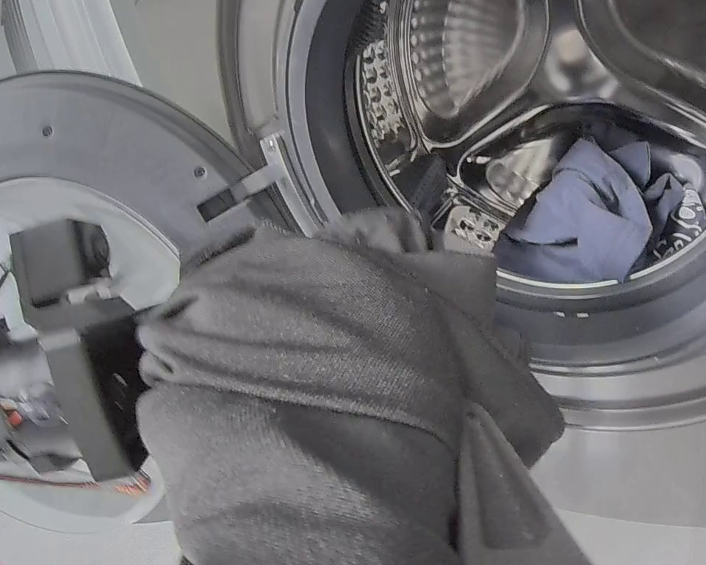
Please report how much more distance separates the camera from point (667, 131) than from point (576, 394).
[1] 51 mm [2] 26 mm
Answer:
[1]
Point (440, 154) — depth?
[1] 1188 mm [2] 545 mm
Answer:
[2]
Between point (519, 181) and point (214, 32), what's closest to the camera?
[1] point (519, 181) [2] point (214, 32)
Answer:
[2]
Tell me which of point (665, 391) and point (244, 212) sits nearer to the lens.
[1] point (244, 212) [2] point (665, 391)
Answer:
[2]
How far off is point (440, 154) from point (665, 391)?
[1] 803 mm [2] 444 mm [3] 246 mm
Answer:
[2]
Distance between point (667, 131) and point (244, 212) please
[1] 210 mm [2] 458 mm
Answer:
[2]
